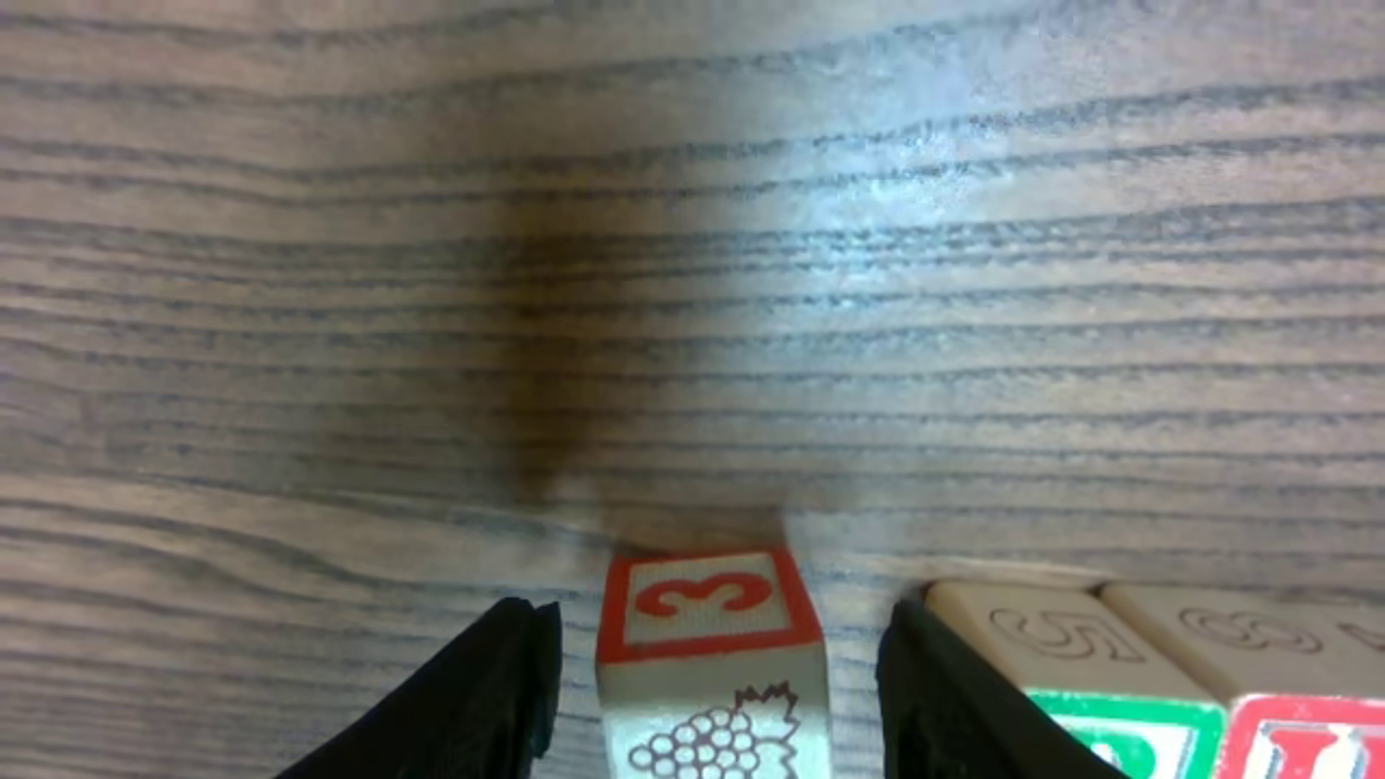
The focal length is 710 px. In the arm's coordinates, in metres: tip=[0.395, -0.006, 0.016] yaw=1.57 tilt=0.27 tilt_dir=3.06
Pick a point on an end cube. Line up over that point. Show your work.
End cube: at (708, 617)
Spot straight below the gripper: (687, 641)
Gap right in the picture ≈ 0.003 m
Gap up in the picture ≈ 0.002 m
Picture right, in the arm's axes = (cos(yaw), sin(yaw)) = (cos(1.57), sin(1.57)) = (0.001, 1.000)
Picture up, in the arm's axes = (-sin(yaw), cos(yaw)) = (-1.000, 0.001)
Move = gap right × picture right + gap up × picture up = 0.003 × (0.001, 1.000) + 0.002 × (-1.000, 0.001) = (-0.002, 0.003) m
Target = tip + move = (0.395, -0.006) + (-0.002, 0.003) = (0.393, -0.003) m
Distance to move = √((-0.002)² + 0.003²) = 0.004 m
Lined up before moving (within 0.02 m)? 0.004 < 0.02, so yes
